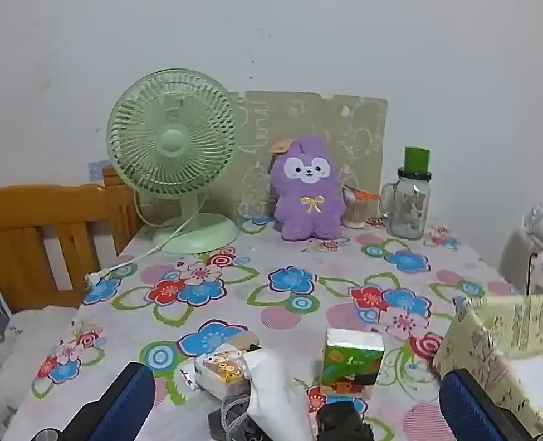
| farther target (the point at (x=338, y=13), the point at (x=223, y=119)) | the point at (x=338, y=13) |
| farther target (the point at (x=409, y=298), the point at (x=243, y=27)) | the point at (x=243, y=27) |
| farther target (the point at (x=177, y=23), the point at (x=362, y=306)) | the point at (x=177, y=23) |
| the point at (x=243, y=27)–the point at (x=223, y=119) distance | 11in |
